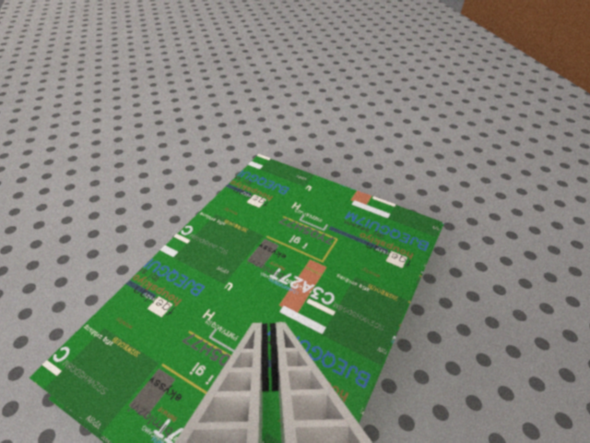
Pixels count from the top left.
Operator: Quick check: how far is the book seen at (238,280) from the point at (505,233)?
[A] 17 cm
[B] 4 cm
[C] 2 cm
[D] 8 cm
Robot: [A] 17 cm
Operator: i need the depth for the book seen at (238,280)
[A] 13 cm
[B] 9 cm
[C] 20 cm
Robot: [C] 20 cm
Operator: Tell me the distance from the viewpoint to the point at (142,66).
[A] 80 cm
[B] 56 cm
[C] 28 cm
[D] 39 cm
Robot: [D] 39 cm
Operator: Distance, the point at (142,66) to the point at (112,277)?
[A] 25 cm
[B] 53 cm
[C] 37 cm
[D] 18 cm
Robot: [A] 25 cm
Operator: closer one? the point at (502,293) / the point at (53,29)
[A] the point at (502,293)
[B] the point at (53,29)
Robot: [A] the point at (502,293)
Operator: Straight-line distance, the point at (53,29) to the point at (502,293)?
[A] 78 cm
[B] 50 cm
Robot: [B] 50 cm
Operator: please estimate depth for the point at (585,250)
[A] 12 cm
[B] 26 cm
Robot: [B] 26 cm
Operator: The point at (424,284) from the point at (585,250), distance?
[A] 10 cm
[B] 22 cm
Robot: [A] 10 cm
